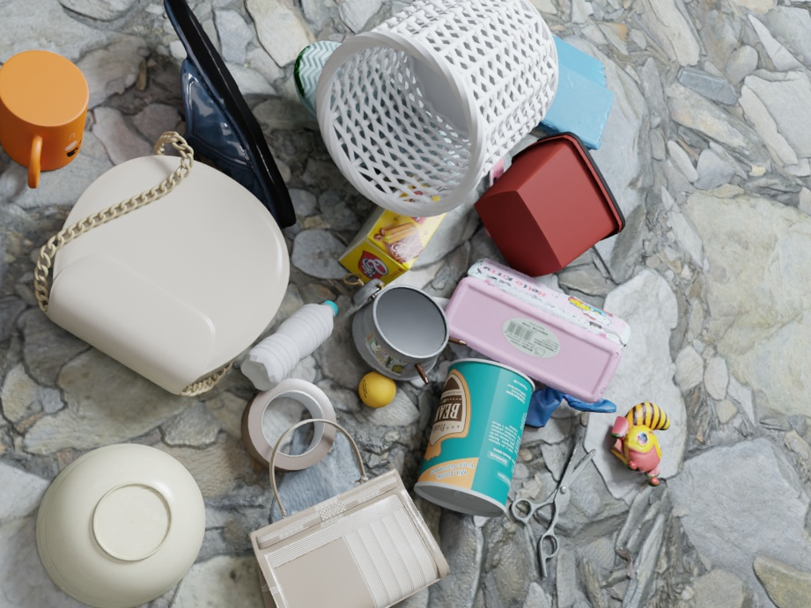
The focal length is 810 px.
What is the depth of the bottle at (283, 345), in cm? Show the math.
Opposite edges: (249, 379), (336, 304)
Physical span ~ 12.0 cm
Span in the image = sqrt((336 - 249)**2 + (379 - 304)**2) = 115 px
Distance from the camera = focal length * physical span / span in the image = 810 * 12.0 / 115 = 84.5 cm
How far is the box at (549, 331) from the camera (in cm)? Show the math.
Opposite edges: (452, 293), (616, 368)
Physical span ~ 20.9 cm
Span in the image = sqrt((616 - 452)**2 + (368 - 293)**2) = 180 px
Distance from the camera = focal length * physical span / span in the image = 810 * 20.9 / 180 = 94.0 cm
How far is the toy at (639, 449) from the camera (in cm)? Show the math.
Opposite edges: (651, 402), (651, 485)
Physical span ~ 10.4 cm
Span in the image = 485 - 402 = 83 px
Distance from the camera = focal length * physical span / span in the image = 810 * 10.4 / 83 = 101.5 cm
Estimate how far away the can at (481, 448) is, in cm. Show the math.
Opposite edges: (498, 362), (455, 511)
Physical span ~ 16.7 cm
Span in the image = sqrt((498 - 455)**2 + (511 - 362)**2) = 155 px
Distance from the camera = focal length * physical span / span in the image = 810 * 16.7 / 155 = 87.3 cm
